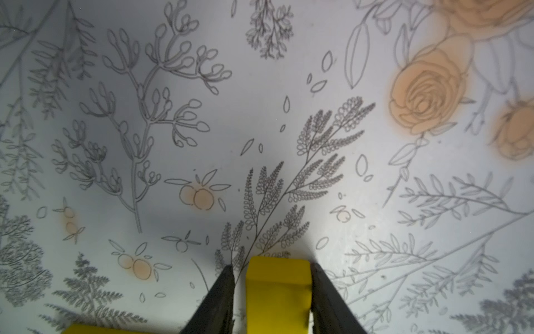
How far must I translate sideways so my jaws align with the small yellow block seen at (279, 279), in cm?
Right 0.4 cm
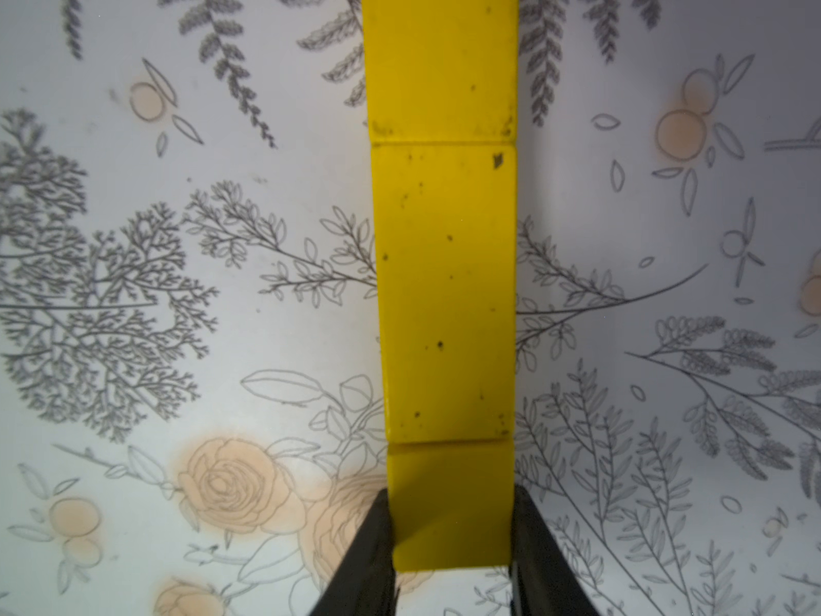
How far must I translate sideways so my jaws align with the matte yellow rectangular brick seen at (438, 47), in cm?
Left 0.3 cm
